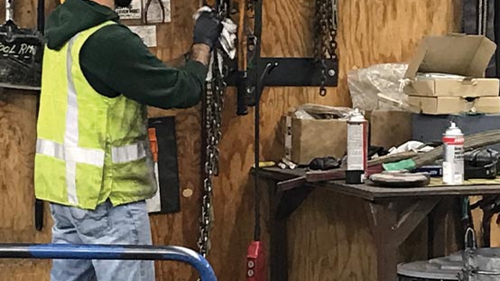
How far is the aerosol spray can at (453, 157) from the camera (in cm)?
603.5
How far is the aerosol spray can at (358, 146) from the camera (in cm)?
608.6
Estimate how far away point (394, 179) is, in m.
5.961
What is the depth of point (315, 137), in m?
6.578
